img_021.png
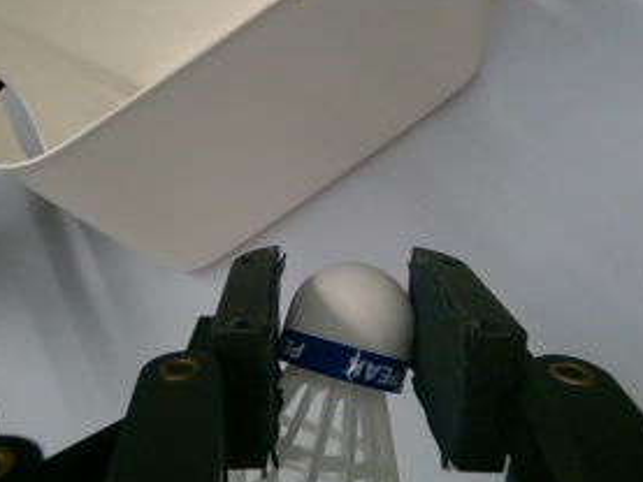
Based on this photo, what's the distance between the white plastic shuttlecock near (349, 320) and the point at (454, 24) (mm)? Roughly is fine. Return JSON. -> {"result_mm": 221}
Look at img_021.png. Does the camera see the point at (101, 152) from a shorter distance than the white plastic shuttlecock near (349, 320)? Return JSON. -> {"result": false}
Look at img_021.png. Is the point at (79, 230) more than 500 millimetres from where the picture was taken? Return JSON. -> {"result": false}
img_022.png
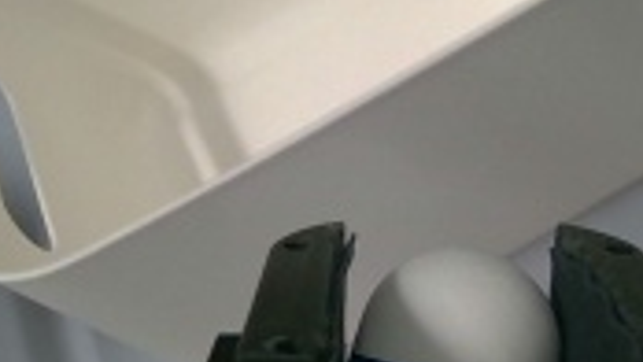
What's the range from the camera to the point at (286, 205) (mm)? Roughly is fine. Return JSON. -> {"result_mm": 201}
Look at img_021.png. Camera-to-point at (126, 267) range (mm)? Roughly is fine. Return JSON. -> {"result_mm": 329}
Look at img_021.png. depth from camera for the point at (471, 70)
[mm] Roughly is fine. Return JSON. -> {"result_mm": 305}
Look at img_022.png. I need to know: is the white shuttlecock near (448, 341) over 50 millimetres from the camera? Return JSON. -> {"result": true}
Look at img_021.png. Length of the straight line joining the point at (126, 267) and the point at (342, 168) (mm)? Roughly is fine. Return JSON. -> {"result_mm": 157}
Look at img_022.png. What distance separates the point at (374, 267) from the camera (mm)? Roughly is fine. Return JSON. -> {"result_mm": 253}
